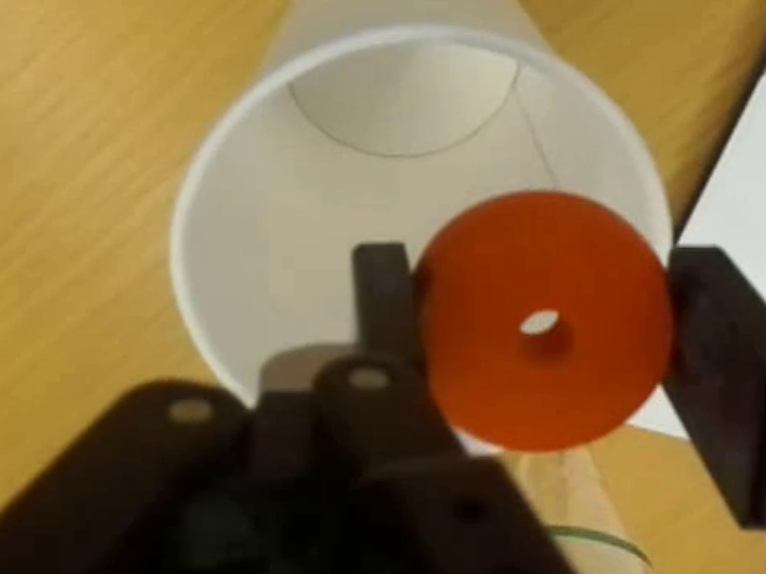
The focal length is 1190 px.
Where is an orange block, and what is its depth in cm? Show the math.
Position in the image: (535, 261)
Edge pixels: (528, 192), (564, 448)
Size in the image = sqrt((564 - 528)**2 + (448 - 192)**2) = 259 px
Real size ~ 3.6 cm
Depth = focal length * real size / size in the image = 1190 * 3.6 / 259 = 16.5 cm
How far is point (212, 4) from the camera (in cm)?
30.2
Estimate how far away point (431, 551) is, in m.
0.091
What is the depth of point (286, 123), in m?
0.298
